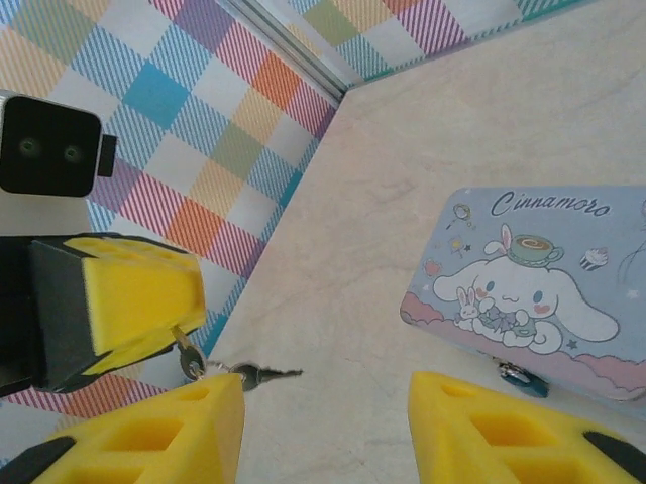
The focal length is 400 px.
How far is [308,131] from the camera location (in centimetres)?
89.0

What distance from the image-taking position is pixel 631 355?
0.20m

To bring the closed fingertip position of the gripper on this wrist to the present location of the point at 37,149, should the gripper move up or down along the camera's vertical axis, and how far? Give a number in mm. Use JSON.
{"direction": "up", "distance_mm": 76}

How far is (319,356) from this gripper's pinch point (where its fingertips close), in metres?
0.43

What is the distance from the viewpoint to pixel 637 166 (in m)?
0.32

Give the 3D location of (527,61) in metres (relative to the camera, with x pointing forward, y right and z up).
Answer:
(0.476, 0.254, 0.221)

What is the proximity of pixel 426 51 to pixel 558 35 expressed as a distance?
25.5 centimetres

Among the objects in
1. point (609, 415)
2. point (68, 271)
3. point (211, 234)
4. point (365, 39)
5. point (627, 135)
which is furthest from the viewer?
point (211, 234)

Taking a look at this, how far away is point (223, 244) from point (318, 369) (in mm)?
401

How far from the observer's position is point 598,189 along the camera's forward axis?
0.846 feet

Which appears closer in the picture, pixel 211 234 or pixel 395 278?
pixel 395 278

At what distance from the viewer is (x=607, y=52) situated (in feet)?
1.30

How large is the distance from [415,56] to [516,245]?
534 mm

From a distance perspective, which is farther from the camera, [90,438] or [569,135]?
[569,135]

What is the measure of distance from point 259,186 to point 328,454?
560mm

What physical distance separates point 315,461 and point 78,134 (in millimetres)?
394

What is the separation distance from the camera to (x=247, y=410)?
565mm

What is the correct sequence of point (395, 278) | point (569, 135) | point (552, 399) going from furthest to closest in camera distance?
point (395, 278) > point (569, 135) > point (552, 399)

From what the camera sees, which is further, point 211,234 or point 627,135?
point 211,234

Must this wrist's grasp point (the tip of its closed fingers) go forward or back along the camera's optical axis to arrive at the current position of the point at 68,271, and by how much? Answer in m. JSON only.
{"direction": "forward", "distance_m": 0.053}

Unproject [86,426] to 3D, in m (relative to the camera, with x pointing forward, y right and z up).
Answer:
(0.069, -0.041, -0.032)

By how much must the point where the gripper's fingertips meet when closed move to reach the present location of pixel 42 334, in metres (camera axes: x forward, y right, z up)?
(0.065, -0.112, -0.002)

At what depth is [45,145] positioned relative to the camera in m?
0.17

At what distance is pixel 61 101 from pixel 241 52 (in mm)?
340

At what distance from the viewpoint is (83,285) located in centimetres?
14.1

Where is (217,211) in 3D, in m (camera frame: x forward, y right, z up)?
(0.795, -0.202, 0.064)

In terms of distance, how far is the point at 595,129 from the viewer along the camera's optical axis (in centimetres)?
36.5
